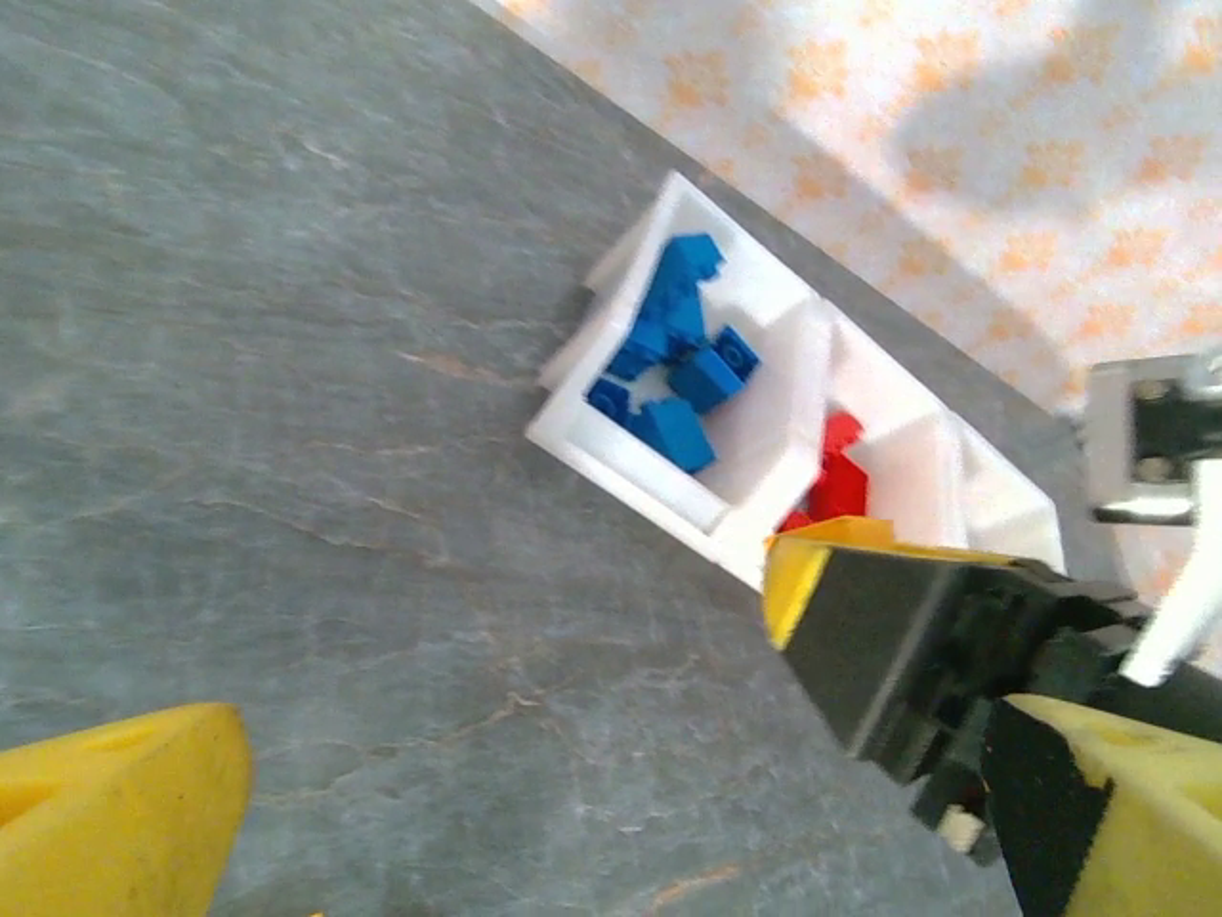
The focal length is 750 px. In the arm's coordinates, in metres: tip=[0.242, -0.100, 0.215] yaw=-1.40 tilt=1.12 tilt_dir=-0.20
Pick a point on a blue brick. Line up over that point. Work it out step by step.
Blue brick: pixel (669, 428)
Going straight down, the gripper lands at: (229, 844)
Error right in the image ≈ 0.162 m
Error up in the image ≈ 0.201 m
Image right, in the arm's axes = (cos(yaw), sin(yaw)) = (cos(-1.40), sin(-1.40)) = (0.170, -0.985)
Image up, in the arm's axes = (-sin(yaw), cos(yaw)) = (0.985, 0.170)
Move = error right × image right + error up × image up = 0.162 × (0.170, -0.985) + 0.201 × (0.985, 0.170) = (0.226, -0.125) m
New position = tip + move = (0.242, -0.100) + (0.226, -0.125) = (0.468, -0.225) m
Distance to move = √(0.226² + (-0.125)²) = 0.258 m
Lined up before moving (within 0.02 m)? 0.258 ≥ 0.02, so no
